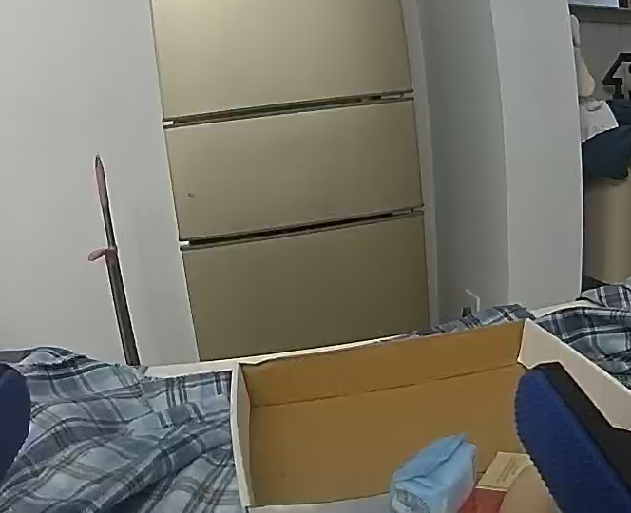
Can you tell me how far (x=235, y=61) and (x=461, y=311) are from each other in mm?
1038

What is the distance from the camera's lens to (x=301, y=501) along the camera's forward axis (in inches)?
12.83

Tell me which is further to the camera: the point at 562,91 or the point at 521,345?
the point at 562,91

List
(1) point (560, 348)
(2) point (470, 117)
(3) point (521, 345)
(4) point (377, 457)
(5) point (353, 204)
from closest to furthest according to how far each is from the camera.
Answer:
(4) point (377, 457) < (1) point (560, 348) < (3) point (521, 345) < (5) point (353, 204) < (2) point (470, 117)

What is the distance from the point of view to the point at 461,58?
1.468m

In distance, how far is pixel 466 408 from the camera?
412 millimetres

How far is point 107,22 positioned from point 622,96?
1706mm

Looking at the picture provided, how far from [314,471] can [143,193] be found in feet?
4.549

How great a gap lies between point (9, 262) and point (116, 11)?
0.806 meters

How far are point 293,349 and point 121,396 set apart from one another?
81.0cm

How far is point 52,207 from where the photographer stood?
157.0 centimetres

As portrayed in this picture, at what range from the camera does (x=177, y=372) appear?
532 millimetres

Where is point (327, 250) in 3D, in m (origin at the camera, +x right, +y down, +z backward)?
(0.025, -0.013, -1.226)

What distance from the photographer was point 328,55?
113.6 centimetres

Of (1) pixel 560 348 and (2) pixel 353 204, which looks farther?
(2) pixel 353 204

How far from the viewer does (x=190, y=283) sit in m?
1.190

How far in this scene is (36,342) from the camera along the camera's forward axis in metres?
1.646

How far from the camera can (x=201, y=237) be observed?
1172 mm

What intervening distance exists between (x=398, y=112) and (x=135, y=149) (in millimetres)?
789

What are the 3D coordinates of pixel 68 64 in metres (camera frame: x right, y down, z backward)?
(-0.698, -0.537, -1.486)

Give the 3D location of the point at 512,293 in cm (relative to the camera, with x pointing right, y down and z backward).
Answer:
(50.7, 10.1, -144.5)

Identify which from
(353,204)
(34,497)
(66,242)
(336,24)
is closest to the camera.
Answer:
(34,497)
